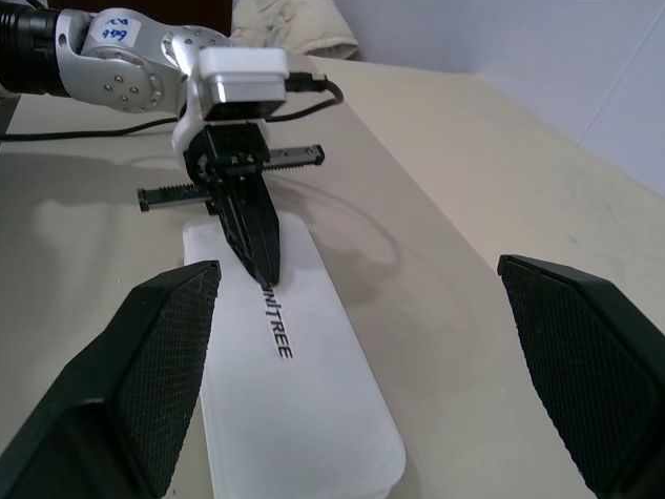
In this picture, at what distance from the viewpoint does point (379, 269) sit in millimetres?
320

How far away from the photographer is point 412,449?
0.214 m

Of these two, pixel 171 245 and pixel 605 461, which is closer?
pixel 605 461

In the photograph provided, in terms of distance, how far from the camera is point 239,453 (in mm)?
182

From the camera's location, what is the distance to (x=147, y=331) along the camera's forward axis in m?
0.065

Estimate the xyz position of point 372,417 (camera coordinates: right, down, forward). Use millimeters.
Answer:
(20, 84, 208)

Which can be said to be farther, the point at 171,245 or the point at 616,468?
the point at 171,245

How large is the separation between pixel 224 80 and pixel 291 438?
0.178 metres

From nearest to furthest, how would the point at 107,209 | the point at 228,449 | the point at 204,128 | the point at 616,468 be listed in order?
the point at 616,468
the point at 228,449
the point at 204,128
the point at 107,209

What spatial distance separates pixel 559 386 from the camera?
7.8 centimetres

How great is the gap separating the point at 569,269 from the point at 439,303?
0.224 m

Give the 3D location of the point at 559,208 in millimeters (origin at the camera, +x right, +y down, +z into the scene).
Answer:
(269, -49, 493)

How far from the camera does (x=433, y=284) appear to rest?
31.9 centimetres

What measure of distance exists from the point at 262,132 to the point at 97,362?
0.224 m

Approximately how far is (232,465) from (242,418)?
0.069ft

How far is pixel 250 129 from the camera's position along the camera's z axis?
0.253 meters

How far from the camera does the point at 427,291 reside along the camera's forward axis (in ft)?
1.016

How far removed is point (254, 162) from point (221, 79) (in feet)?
0.176

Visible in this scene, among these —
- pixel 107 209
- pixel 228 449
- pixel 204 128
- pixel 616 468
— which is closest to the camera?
pixel 616 468

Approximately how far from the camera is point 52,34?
0.258 metres

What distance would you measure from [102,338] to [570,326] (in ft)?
0.262

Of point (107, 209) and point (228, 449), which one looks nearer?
point (228, 449)

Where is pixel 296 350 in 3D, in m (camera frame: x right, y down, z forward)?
(-0.019, 0.054, 0.223)
